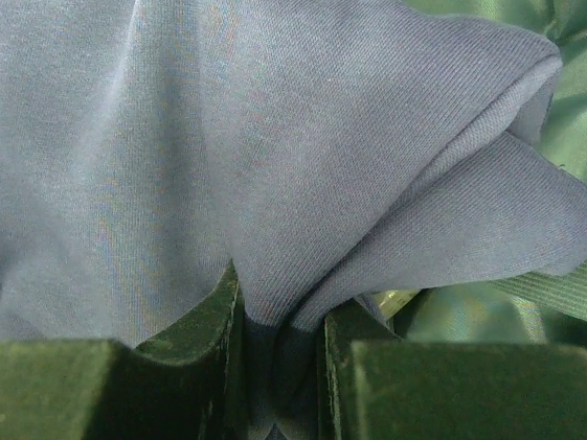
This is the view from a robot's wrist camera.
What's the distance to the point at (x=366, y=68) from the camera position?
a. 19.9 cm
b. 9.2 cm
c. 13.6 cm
b

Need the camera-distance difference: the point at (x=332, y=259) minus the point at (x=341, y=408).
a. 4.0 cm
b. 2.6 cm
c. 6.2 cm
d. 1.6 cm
c

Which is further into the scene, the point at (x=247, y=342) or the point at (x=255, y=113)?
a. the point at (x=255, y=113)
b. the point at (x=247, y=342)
a

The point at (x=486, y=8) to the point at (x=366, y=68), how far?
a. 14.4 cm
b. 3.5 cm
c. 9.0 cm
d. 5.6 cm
a

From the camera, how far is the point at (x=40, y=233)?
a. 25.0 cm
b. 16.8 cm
b

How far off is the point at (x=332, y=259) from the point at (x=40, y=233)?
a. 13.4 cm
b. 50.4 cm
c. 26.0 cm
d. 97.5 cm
a

